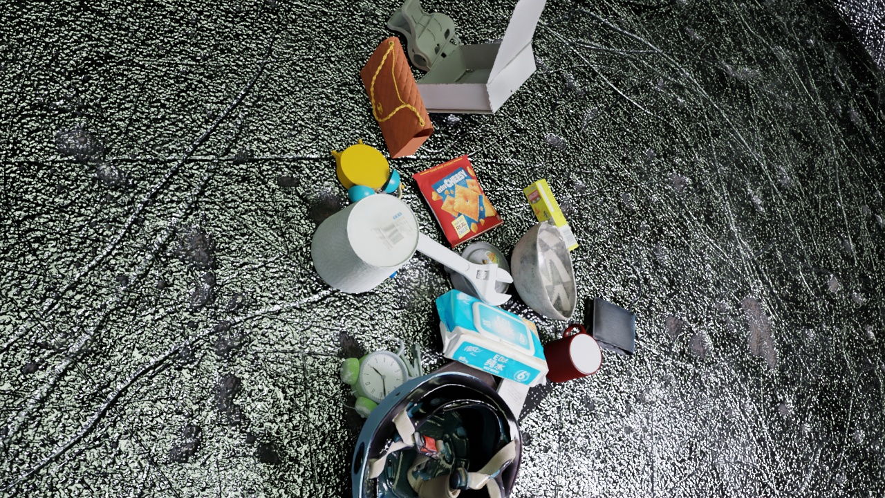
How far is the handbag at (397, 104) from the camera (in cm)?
108.9
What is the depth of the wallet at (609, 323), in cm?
121.3
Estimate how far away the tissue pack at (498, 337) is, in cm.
103.4
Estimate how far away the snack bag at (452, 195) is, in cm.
112.8
